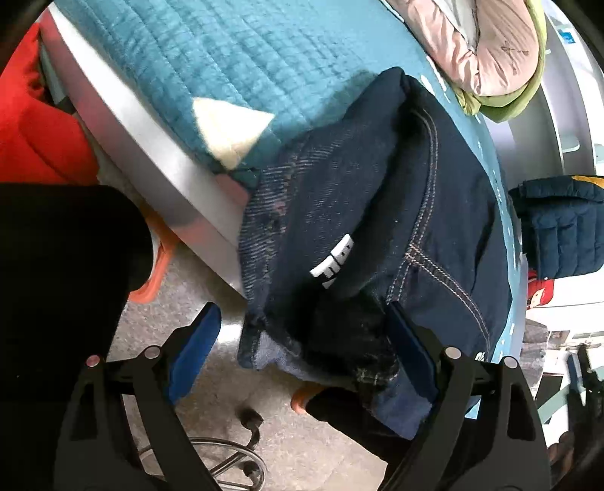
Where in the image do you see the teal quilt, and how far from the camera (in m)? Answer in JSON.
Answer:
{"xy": [210, 56], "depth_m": 0.081}

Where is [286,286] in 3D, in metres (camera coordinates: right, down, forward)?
(-0.006, 0.018, 0.095)

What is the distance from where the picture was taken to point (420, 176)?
0.375 ft

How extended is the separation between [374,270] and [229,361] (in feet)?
1.50

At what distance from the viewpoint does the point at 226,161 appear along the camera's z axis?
98 millimetres

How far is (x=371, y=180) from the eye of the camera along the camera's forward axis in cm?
11.2

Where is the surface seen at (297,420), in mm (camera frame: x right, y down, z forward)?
(-12, 492, 507)

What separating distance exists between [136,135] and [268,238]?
83 mm

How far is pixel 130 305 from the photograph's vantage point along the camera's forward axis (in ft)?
1.18

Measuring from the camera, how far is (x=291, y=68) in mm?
107

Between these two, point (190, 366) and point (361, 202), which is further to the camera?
point (361, 202)

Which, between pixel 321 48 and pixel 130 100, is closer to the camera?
pixel 130 100

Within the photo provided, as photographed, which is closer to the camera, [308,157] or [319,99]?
[308,157]

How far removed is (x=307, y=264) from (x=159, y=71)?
0.12 metres

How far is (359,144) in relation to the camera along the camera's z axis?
10.6 centimetres

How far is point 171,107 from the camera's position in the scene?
83 millimetres

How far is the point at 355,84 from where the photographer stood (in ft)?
0.45

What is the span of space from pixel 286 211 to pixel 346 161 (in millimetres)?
41
